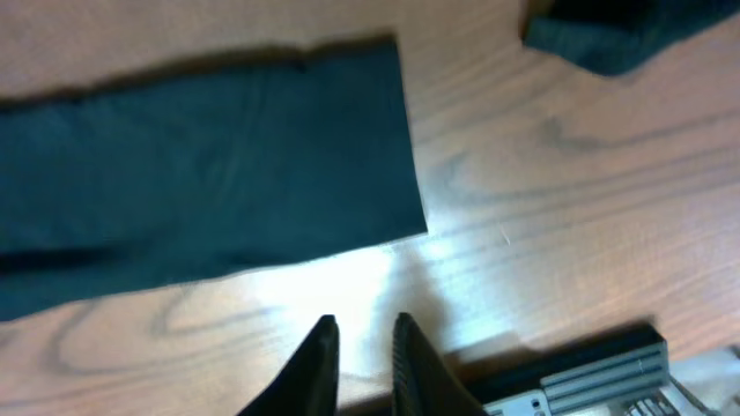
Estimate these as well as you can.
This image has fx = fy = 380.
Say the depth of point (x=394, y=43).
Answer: about 20.2 cm
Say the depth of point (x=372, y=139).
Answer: about 22.5 cm
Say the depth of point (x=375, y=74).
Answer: about 20.9 cm
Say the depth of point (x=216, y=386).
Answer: about 31.7 cm
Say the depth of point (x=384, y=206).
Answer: about 24.5 cm
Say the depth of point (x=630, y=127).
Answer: about 23.0 cm
